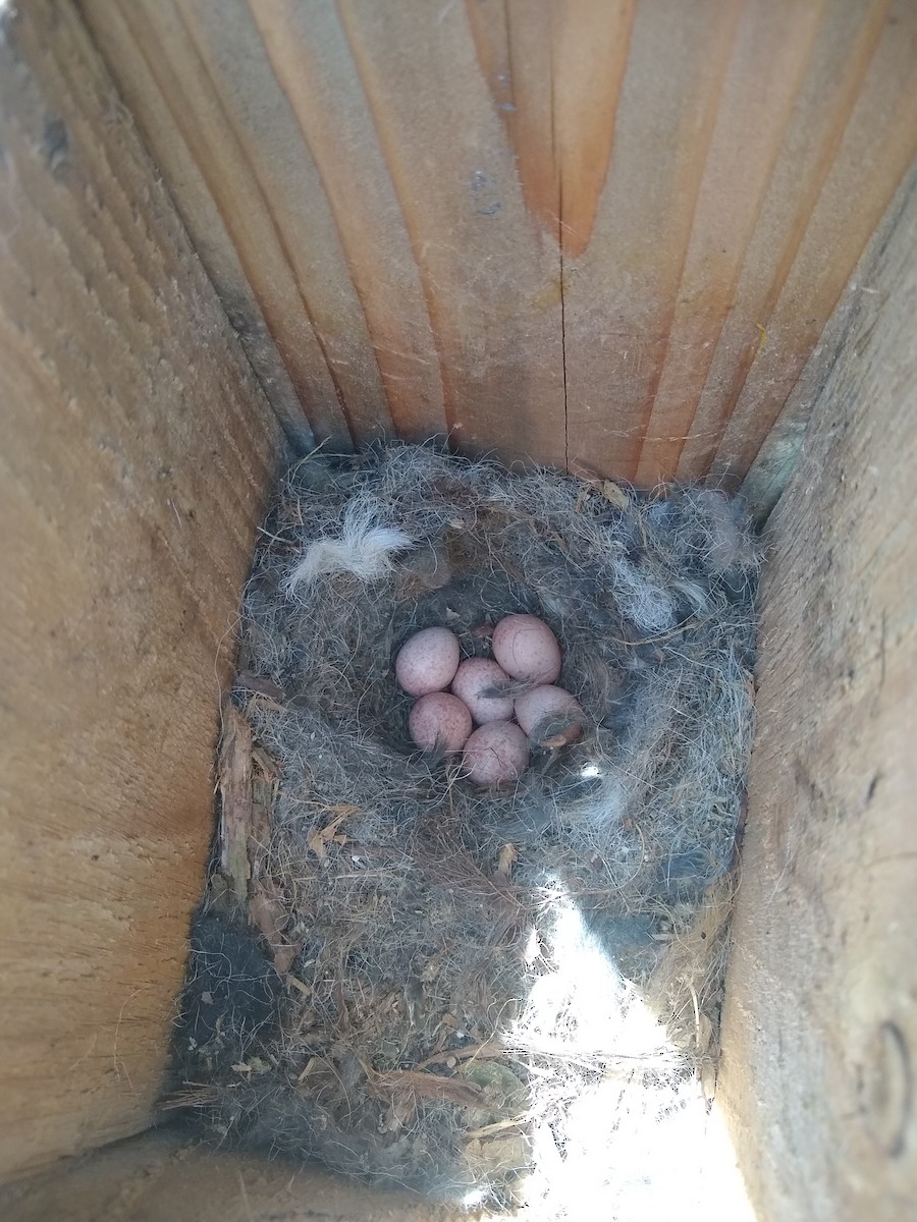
true length of the white feather seen at (351,550): 27 mm
the speckled egg seen at (527,649) width, estimated: 13 mm
the white feather seen at (351,550) measured width: 15 mm
required jaw opening for the clutch of eggs seen at (488,698): 41 mm
